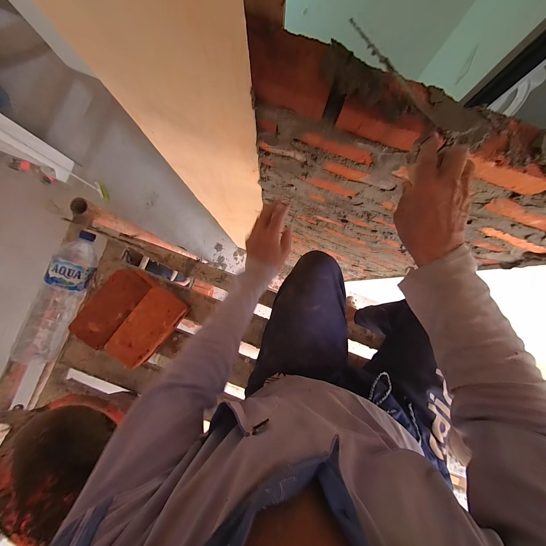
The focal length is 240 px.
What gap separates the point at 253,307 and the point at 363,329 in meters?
0.312

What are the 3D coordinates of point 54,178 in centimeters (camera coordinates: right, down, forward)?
(-190.8, -82.2, 208.8)

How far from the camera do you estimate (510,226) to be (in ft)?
1.490

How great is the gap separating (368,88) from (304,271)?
329 mm

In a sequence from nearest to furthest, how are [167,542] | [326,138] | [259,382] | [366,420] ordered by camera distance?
[167,542]
[366,420]
[326,138]
[259,382]

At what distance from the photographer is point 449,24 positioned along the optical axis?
1435mm

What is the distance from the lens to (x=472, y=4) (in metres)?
1.318

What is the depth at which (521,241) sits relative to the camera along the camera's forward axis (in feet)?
1.599

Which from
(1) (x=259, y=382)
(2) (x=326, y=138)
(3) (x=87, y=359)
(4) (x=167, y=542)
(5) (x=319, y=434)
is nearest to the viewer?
(4) (x=167, y=542)

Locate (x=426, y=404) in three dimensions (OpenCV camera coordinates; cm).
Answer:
(28.1, 24.1, 43.9)

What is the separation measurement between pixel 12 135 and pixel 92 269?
2.127 meters

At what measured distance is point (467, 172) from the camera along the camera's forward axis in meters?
0.282

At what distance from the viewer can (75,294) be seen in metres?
0.563

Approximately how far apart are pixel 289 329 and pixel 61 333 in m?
0.521

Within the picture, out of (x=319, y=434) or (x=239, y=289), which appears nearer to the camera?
(x=319, y=434)

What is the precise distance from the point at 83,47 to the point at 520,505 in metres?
0.746

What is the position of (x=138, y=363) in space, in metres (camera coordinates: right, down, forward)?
(-0.273, 0.184, 0.487)

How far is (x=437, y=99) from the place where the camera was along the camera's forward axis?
345 mm

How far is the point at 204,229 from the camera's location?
218.4 centimetres

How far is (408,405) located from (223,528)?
40.9cm

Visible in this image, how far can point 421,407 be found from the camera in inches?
17.23

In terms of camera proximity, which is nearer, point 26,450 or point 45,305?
point 26,450

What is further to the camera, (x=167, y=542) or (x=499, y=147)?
(x=499, y=147)
